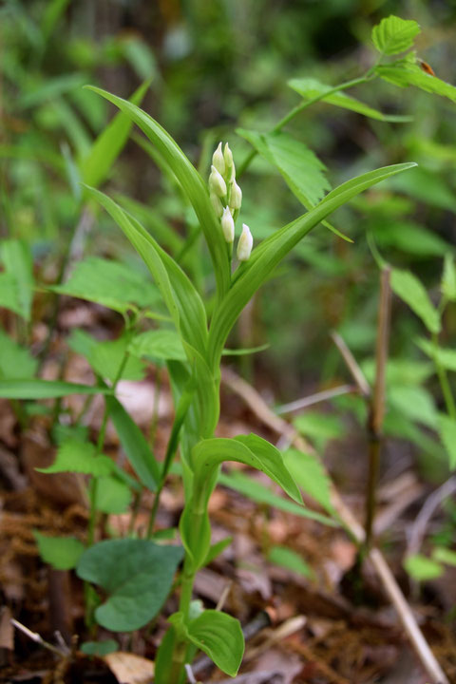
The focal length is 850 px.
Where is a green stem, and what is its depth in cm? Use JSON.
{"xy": [302, 108], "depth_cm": 40.2}
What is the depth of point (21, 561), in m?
0.466
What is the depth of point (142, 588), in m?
0.395
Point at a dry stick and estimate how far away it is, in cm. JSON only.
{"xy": [378, 399], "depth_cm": 50.2}
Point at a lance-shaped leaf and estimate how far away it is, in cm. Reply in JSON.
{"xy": [185, 181], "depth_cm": 34.9}
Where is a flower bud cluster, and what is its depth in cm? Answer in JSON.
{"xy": [228, 199], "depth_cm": 34.9}
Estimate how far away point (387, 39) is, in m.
0.389
